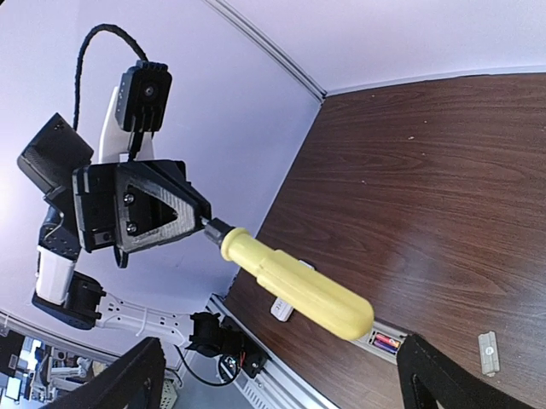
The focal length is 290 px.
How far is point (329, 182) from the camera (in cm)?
68.0
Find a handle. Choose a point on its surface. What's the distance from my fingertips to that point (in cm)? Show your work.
Where the fingertips would meet: pixel (281, 357), depth ≈ 9.2 cm
Handle: pixel (327, 302), depth ≈ 11.4 cm
Ahead = object depth − fingertip depth = 11.4 − 9.2 = 2.2 cm
Right of the fingertips ≈ 1.9 cm
Down from the fingertips ≈ -1.3 cm
Total distance = √(ahead² + right² + down²) = √(2.2² + 1.9² + (-1.3)²) = 3.2 cm
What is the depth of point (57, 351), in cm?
67.0
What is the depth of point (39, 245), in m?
0.28
